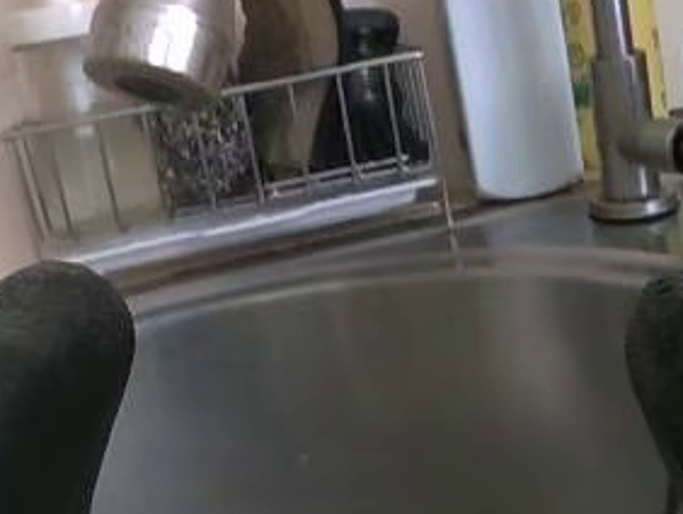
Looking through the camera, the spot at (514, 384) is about 16.3 in away.
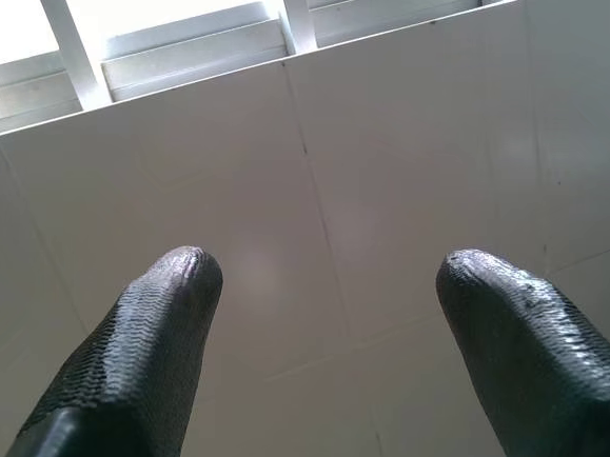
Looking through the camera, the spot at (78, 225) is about 11.3 in away.
